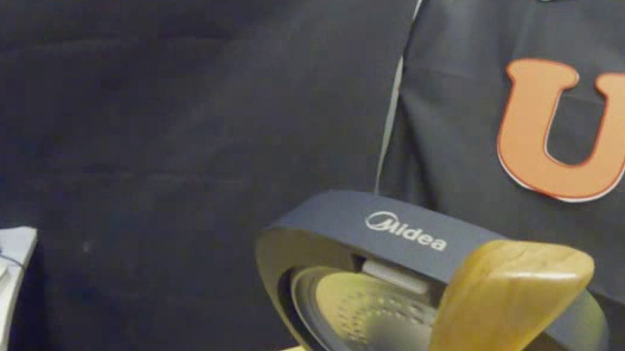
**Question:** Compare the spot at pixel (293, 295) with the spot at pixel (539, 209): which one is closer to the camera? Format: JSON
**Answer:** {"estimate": "spot at pixel (293, 295)"}

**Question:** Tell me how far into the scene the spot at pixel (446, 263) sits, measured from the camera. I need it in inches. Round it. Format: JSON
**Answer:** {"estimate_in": 5}

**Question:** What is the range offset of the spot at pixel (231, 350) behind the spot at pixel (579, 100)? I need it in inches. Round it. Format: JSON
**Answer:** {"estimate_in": 16}

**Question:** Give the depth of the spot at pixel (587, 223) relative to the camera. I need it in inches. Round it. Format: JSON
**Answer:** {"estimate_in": 22}

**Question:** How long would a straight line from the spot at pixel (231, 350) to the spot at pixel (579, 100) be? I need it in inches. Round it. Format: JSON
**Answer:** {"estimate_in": 45}

